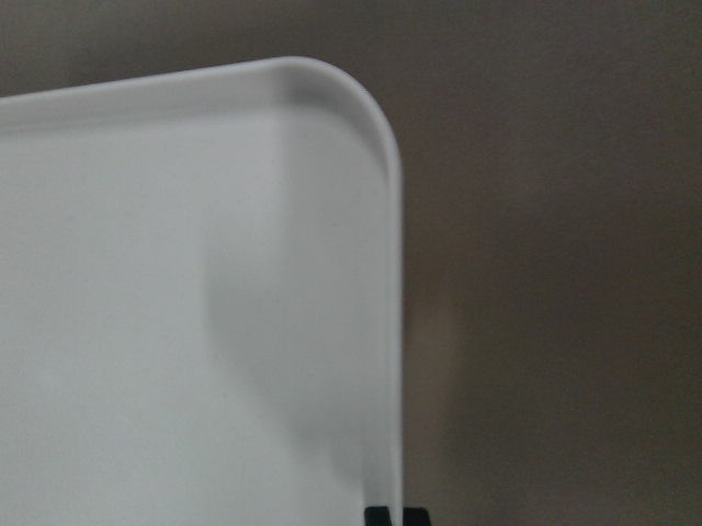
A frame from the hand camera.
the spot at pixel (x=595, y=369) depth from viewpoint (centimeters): 21
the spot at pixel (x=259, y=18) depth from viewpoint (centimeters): 24
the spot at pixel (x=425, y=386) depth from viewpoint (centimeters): 24
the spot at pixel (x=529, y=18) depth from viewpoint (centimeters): 20
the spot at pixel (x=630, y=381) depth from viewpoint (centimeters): 21
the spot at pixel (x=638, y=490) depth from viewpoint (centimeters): 21
